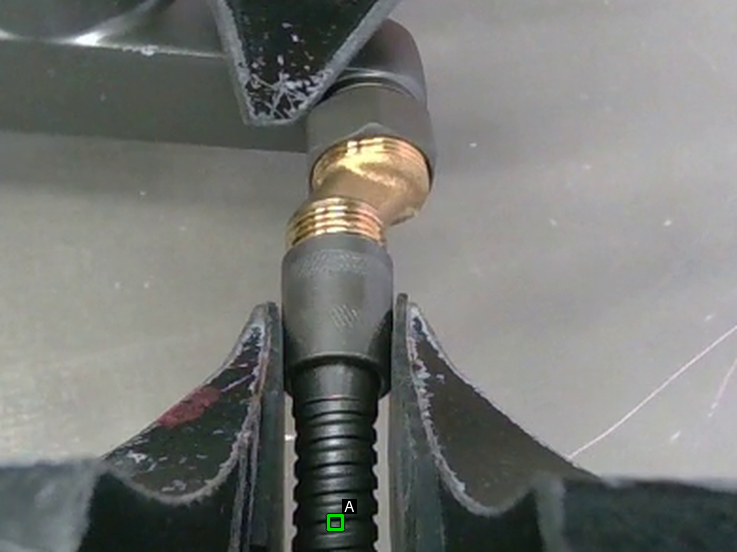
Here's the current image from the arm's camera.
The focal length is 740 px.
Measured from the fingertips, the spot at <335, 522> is 4.3 cm away.
